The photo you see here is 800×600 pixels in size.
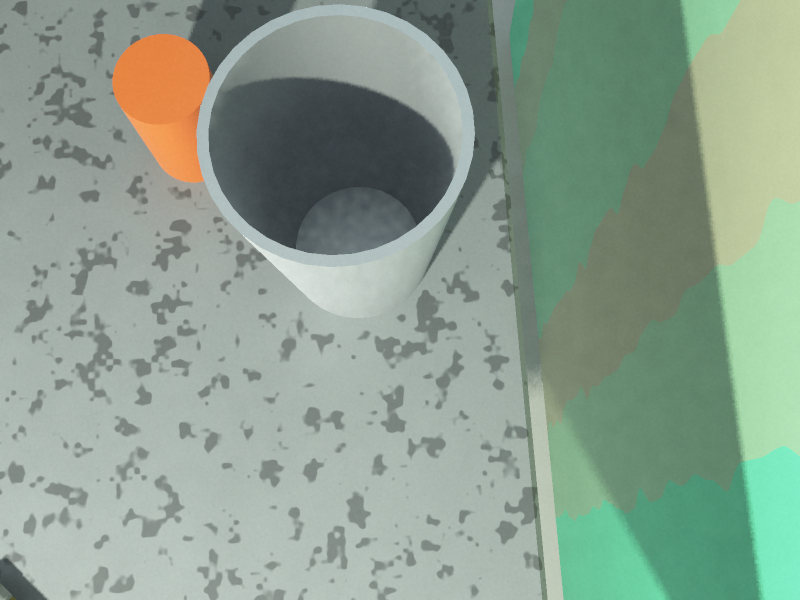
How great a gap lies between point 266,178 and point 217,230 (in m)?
0.06

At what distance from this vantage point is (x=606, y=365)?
87.0 cm

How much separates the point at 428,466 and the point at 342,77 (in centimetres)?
13.3

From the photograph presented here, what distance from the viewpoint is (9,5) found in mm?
411

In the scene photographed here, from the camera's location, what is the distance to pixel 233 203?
28.7cm

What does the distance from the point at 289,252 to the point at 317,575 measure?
0.14 meters

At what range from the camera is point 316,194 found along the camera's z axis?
1.253 ft

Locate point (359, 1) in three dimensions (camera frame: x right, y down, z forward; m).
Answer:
(-0.015, -0.109, 0.408)

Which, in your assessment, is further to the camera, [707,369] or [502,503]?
[707,369]

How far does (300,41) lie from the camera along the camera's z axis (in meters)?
0.29

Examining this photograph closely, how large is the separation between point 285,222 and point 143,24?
103 millimetres

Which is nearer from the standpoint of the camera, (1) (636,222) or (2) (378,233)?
(2) (378,233)

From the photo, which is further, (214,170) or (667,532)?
(667,532)

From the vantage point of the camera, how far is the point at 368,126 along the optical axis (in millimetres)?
344

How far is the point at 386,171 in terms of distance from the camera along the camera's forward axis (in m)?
0.37

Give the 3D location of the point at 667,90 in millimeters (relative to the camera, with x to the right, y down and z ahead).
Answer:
(149, -117, 621)

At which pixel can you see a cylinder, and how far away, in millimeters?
(164, 99), 343 millimeters

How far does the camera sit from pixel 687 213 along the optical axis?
597mm
